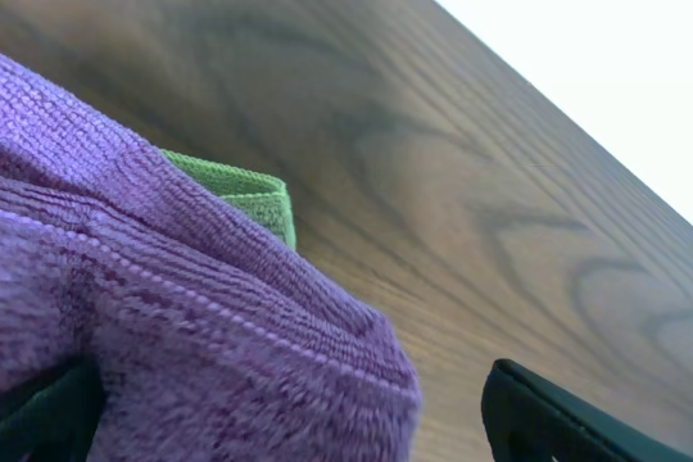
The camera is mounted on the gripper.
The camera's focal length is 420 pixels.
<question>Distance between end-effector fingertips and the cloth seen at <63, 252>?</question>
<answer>5.7 centimetres</answer>
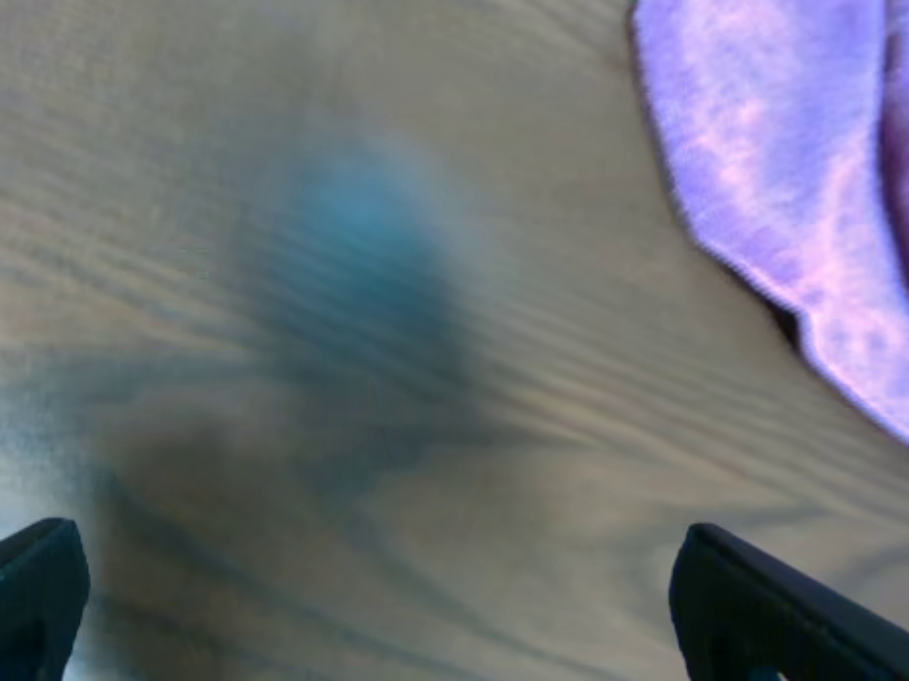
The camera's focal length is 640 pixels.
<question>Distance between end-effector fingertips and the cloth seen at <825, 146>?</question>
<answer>34.5 centimetres</answer>
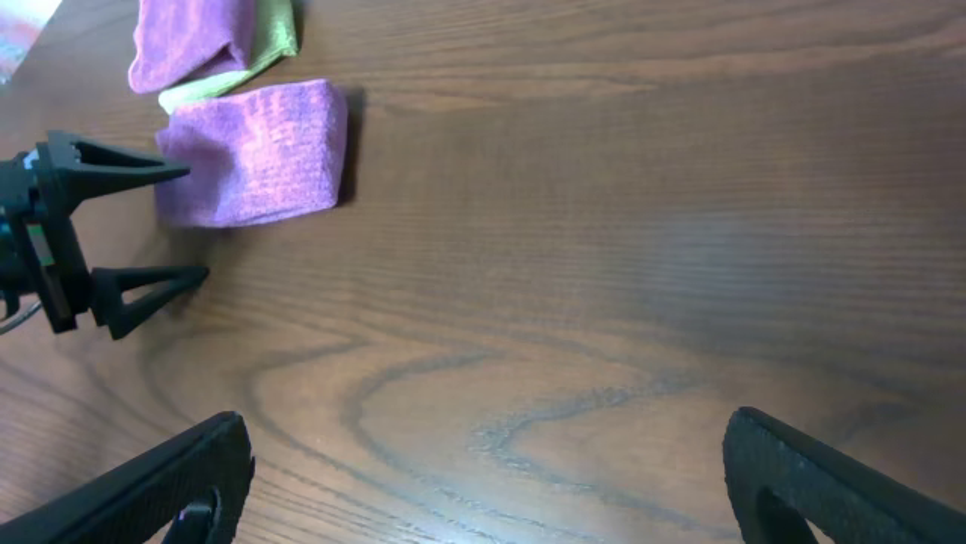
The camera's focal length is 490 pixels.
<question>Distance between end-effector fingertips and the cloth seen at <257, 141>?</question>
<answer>35.8 centimetres</answer>
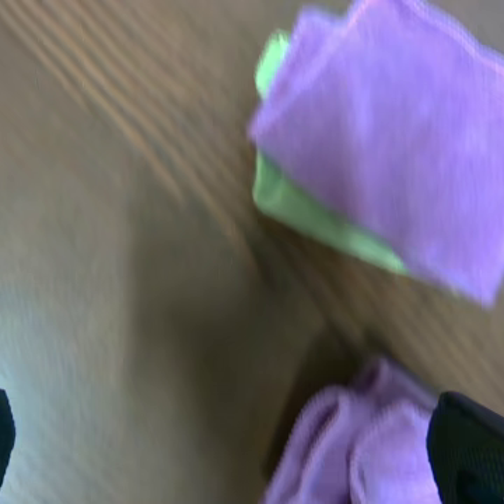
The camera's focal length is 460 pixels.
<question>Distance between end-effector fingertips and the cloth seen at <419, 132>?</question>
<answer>21.4 centimetres</answer>
